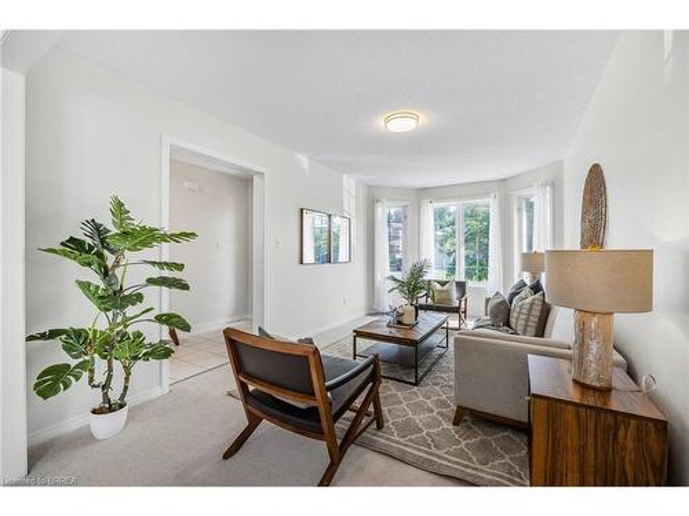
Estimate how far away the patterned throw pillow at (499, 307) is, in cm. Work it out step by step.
Edge pixels: (498, 291), (498, 327)
True size ≈ 36.4 cm
Apparent size = 327 − 291 = 36 px
Focal length ≈ 300 px
Depth = focal length × true size ÷ apparent size = 300 × 36.4 ÷ 36 = 303.3 cm
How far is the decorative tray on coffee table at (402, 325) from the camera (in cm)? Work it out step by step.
Edge pixels: (386, 325), (417, 325)
True size ≈ 32.1 cm
Apparent size = 417 − 386 = 31 px
Depth = focal length × true size ÷ apparent size = 300 × 32.1 ÷ 31 = 310.6 cm
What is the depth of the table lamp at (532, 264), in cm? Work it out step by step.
Edge pixels: (531, 251), (531, 282)
True size ≈ 36.6 cm
Apparent size = 282 − 251 = 31 px
Depth = focal length × true size ÷ apparent size = 300 × 36.6 ÷ 31 = 354.2 cm
